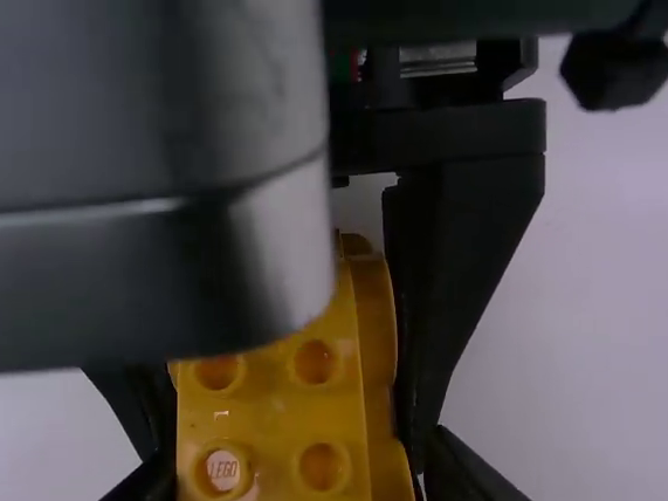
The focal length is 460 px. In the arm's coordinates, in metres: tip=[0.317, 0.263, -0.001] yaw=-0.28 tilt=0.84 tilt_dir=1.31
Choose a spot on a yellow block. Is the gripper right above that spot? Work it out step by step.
Yellow block: pixel (270, 409)
Spot straight below the gripper: (316, 453)
Error right in the image ≈ -0.008 m
Error up in the image ≈ 0.008 m
Image right, in the arm's axes = (cos(yaw), sin(yaw)) = (cos(-0.28), sin(-0.28)) = (0.961, -0.276)
Image up, in the arm's axes = (-sin(yaw), cos(yaw)) = (0.276, 0.961)
Move = error right * image right + error up * image up = -0.008 * (0.961, -0.276) + 0.008 * (0.276, 0.961) = (-0.005, 0.010) m
Target = tip + move = (0.317, 0.263) + (-0.005, 0.010) = (0.312, 0.273) m
Length of the move = sqrt((-0.005)^2 + 0.010^2) = 0.011 m
Lined up (within 0.02 m)? 0.011 < 0.02, so yes
